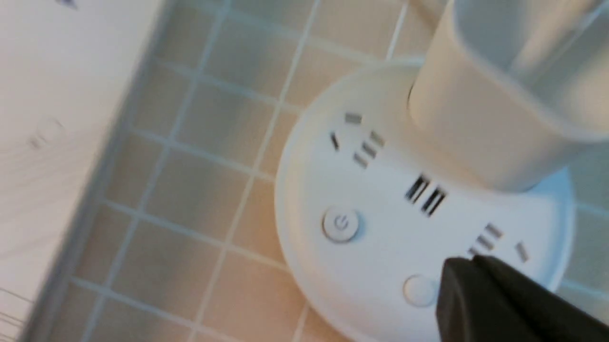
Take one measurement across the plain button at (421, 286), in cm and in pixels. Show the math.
True size ~ 1.2 cm
Opposite edges: (413, 305), (426, 277)
Apparent size = sqrt((426 - 413)**2 + (305 - 277)**2) = 31 px
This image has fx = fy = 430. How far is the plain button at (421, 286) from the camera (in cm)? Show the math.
Distance = focal length * true size / apparent size = 430 * 1.2 / 31 = 16.6 cm
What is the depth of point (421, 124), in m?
0.182
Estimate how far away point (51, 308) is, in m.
0.206
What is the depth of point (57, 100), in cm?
18.6
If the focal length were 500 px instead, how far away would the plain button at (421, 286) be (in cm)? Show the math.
Distance = focal length * true size / apparent size = 500 * 1.2 / 31 = 19.4 cm
